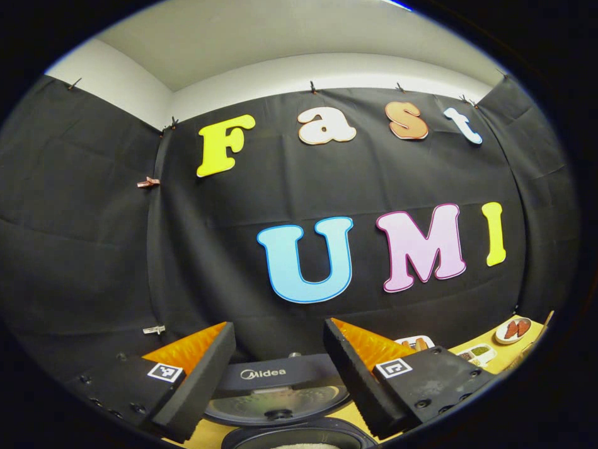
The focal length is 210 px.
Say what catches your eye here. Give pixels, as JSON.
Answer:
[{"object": "rice cooker", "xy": [276, 391]}]

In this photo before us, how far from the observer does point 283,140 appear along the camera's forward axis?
30.75 inches

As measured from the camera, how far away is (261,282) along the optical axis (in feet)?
2.208

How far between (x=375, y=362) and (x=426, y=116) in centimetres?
107.8

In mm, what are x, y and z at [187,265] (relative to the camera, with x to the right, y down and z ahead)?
(-437, 182, 692)

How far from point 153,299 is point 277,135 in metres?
0.947

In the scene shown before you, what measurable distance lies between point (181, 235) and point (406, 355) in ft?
2.734

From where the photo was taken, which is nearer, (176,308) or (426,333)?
(426,333)

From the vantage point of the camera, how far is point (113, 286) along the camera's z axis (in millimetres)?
451

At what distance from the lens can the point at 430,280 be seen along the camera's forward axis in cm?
58.5

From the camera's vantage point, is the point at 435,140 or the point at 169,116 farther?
the point at 169,116

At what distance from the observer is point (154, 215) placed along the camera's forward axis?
0.720 m

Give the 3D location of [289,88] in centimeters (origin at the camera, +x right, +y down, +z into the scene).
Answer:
(-2.7, -86.6, 88.7)

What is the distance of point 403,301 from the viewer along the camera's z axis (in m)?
0.587

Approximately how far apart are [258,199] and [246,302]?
0.434m

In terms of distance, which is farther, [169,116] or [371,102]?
[169,116]

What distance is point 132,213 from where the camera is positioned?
24.35 inches

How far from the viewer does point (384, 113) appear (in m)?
0.738
